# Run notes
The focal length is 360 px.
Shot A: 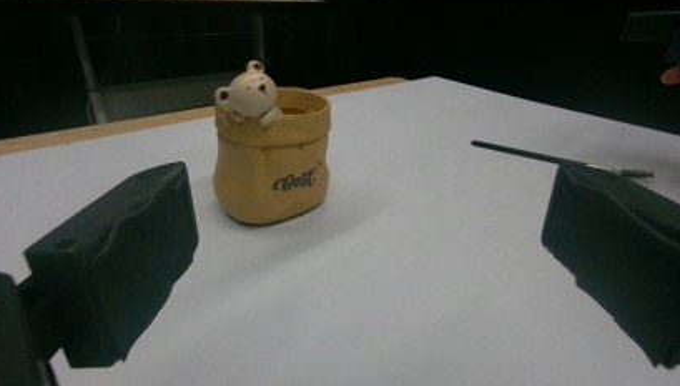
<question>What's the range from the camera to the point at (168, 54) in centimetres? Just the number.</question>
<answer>170.1</answer>
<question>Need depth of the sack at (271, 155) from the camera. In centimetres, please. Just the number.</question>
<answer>22.6</answer>
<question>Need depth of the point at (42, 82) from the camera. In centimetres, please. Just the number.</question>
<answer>158.1</answer>
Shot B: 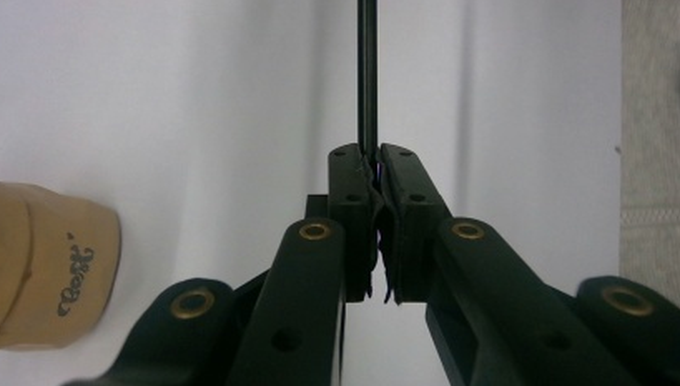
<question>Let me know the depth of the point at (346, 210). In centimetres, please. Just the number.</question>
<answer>8.2</answer>
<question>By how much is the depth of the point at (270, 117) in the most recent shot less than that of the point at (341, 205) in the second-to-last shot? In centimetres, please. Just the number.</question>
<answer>7.1</answer>
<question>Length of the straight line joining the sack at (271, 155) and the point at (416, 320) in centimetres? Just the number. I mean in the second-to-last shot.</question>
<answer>12.7</answer>
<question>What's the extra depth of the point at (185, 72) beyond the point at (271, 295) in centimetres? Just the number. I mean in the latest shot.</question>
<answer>16.0</answer>
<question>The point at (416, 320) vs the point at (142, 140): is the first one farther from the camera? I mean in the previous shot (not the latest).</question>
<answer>nope</answer>
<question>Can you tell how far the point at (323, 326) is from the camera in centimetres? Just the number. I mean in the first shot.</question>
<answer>18.1</answer>
